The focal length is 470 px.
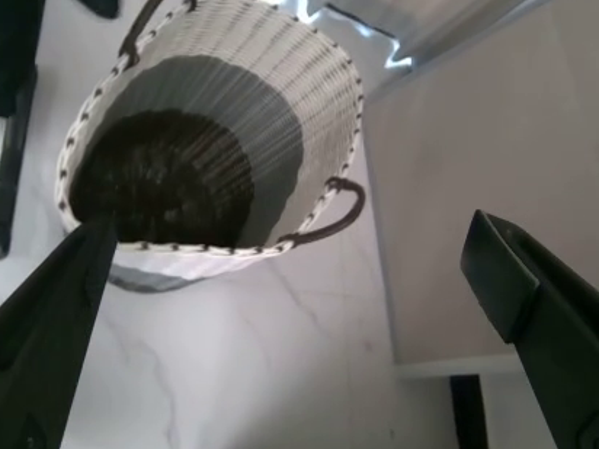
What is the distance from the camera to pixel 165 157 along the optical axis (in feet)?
3.22

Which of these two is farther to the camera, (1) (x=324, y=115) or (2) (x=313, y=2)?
(2) (x=313, y=2)

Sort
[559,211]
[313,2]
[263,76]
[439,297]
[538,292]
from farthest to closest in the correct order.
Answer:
1. [313,2]
2. [439,297]
3. [559,211]
4. [263,76]
5. [538,292]

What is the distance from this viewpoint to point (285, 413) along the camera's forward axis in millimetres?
1011

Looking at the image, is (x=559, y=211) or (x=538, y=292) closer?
(x=538, y=292)

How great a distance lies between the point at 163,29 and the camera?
0.58 m

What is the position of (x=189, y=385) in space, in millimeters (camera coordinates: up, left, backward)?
(-320, 218, -904)

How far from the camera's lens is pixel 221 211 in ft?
3.27

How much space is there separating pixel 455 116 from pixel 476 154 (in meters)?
0.12

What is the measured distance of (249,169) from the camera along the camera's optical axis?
0.97 meters

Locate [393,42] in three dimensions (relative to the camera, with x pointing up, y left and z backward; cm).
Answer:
(61.5, -31.3, -164.0)

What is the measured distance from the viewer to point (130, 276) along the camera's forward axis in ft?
2.16

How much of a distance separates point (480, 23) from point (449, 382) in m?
1.06

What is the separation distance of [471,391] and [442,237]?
44.6 cm

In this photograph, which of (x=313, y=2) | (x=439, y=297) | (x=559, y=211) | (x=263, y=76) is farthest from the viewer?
(x=313, y=2)

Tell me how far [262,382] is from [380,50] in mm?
1151

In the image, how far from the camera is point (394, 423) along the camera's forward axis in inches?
46.39

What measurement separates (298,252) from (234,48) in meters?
0.54

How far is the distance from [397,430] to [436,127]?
776 mm

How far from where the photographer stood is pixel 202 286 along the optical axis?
982 mm

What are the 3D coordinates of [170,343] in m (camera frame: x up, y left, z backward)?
(-0.237, 0.256, -0.906)

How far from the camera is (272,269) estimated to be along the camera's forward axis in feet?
3.59
